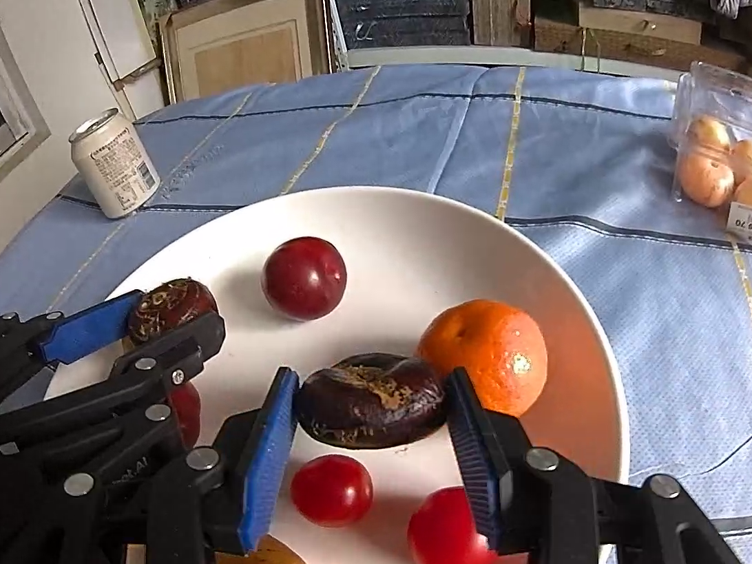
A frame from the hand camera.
Is the red fruit at 306,270's pixel column index in the image lower than the red tomato at 447,546's?
Options: no | yes
yes
Which direction, right or left, must x grow across the image so that the red tomato at 447,546 gets a larger x than the red fruit at 306,270?
Options: left | right
right
